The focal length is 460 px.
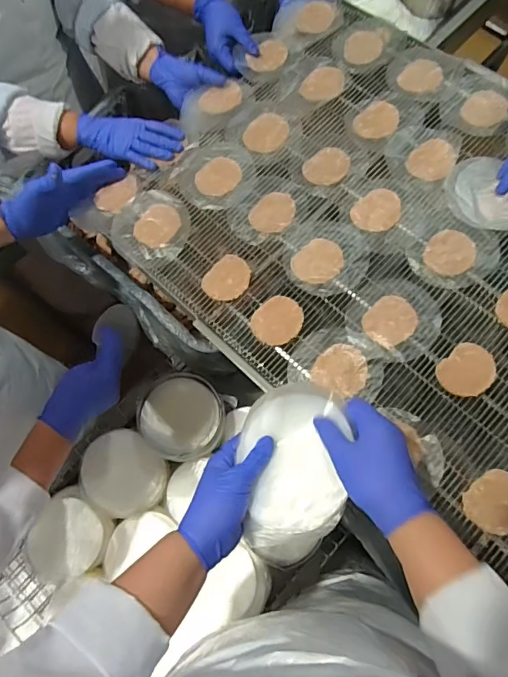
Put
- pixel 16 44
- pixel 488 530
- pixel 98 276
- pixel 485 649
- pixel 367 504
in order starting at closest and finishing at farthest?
1. pixel 485 649
2. pixel 367 504
3. pixel 488 530
4. pixel 16 44
5. pixel 98 276

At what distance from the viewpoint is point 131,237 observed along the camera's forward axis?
2.276ft

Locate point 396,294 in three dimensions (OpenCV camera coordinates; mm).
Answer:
(197, -60, 629)

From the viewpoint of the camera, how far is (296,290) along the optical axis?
644 mm

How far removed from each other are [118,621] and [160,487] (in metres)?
0.426

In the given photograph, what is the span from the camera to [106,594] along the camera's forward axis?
0.379m

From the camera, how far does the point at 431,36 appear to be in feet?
3.429

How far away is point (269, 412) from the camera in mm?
481

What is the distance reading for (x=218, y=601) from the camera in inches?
33.23

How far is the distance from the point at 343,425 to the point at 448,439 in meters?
0.184

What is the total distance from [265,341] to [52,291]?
58.5cm

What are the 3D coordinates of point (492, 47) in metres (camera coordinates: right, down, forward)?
(0.951, -1.159, 1.813)

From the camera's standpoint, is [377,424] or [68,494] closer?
[377,424]

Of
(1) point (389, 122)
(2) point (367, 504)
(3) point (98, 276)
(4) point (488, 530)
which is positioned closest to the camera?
(2) point (367, 504)

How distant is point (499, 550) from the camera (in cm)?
51.5

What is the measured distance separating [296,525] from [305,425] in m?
0.098

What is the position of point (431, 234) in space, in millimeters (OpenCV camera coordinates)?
(256, -151, 656)

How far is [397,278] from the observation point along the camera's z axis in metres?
0.637

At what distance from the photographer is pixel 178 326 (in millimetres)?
782

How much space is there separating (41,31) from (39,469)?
0.768m

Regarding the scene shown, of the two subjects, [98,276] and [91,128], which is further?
[98,276]

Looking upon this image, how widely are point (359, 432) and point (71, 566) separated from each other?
1.889 feet

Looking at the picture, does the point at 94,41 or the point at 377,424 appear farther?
the point at 94,41
